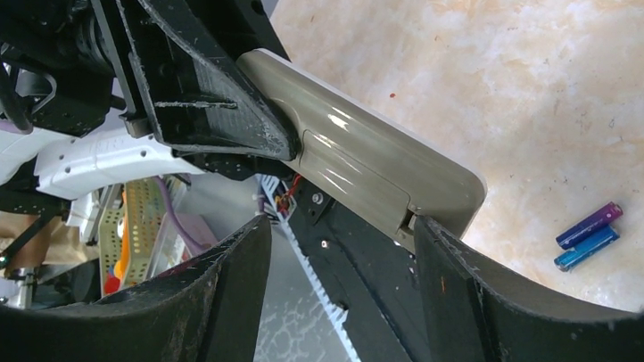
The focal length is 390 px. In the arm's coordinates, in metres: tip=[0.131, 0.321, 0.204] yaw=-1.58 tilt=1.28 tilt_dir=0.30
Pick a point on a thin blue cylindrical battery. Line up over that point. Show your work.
Thin blue cylindrical battery: at (604, 236)
Where the gripper would land: (380, 228)
Gap right in the picture ≈ 0.045 m
Gap up in the picture ≈ 0.005 m, after correcting for the viewing angle (in raw pixels, the point is below the landing spot)
Picture right, in the arm's axes = (cos(yaw), sin(yaw)) = (cos(-1.58), sin(-1.58)) = (-0.009, -1.000)
Picture up, in the arm's axes = (-sin(yaw), cos(yaw)) = (1.000, -0.009)
Move = gap right * picture right + gap up * picture up = 0.045 * (-0.009, -1.000) + 0.005 * (1.000, -0.009) = (0.005, -0.045) m
Goal = tip + move = (0.131, 0.321) + (0.005, -0.045) = (0.136, 0.276) m
Distance to move = sqrt(0.005^2 + (-0.045)^2) = 0.045 m
Lined up before moving (within 0.02 m)? 0.045 >= 0.02, so no
